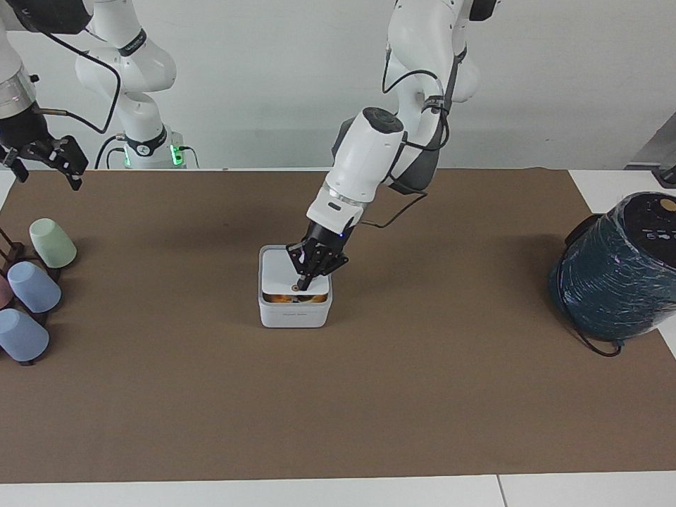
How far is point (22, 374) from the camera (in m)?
0.880
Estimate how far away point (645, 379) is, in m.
0.910
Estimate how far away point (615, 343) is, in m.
0.943
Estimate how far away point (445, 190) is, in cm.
120.6
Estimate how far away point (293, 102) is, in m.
1.800
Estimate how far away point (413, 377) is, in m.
0.897
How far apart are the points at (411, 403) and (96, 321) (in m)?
0.689
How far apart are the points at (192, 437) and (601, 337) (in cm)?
89.1
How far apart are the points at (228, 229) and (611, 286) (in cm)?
84.1
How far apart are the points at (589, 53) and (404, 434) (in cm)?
169.0
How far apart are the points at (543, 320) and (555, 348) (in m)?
0.069
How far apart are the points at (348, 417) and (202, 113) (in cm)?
142.0
